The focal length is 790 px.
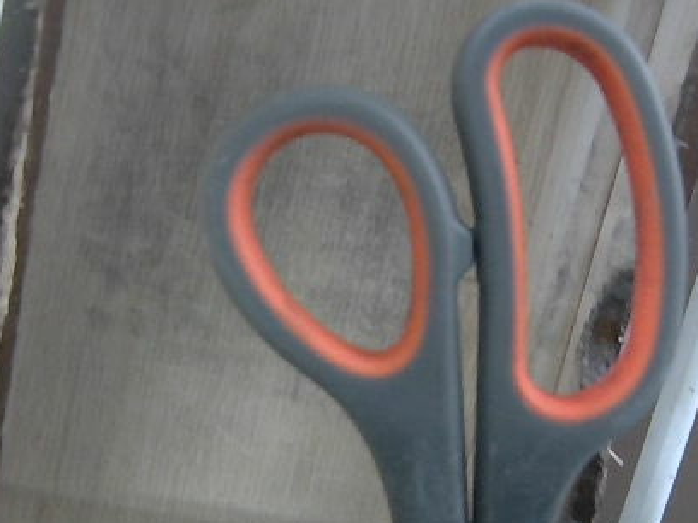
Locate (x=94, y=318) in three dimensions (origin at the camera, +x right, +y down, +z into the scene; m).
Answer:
(-0.083, 0.019, 0.265)

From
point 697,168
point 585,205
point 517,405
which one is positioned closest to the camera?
point 517,405

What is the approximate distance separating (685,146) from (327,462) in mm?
157

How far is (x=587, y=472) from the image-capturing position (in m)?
0.209

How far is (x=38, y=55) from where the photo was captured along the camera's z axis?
173 millimetres

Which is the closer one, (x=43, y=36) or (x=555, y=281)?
(x=43, y=36)

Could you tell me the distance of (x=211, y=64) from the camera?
0.832ft

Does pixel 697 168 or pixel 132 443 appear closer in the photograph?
pixel 697 168

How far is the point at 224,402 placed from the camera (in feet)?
0.891

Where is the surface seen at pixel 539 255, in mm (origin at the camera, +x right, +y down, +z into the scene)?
(60, -2, 249)

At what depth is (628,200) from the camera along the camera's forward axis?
21.5cm

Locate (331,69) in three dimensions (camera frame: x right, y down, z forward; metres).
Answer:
(-0.006, -0.061, 0.255)

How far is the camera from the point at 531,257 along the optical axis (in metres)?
0.255

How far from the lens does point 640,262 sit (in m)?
0.140

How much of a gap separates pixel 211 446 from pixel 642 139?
0.189 m

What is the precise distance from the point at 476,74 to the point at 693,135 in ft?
0.295

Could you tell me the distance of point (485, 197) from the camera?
13.4 centimetres

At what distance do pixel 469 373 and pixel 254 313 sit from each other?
0.157ft

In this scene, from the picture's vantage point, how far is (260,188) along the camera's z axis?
0.261m

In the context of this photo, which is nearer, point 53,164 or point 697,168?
point 697,168

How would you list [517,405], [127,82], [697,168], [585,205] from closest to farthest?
1. [517,405]
2. [697,168]
3. [585,205]
4. [127,82]

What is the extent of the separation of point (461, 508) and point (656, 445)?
0.136 m

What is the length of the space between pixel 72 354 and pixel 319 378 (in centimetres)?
15.8
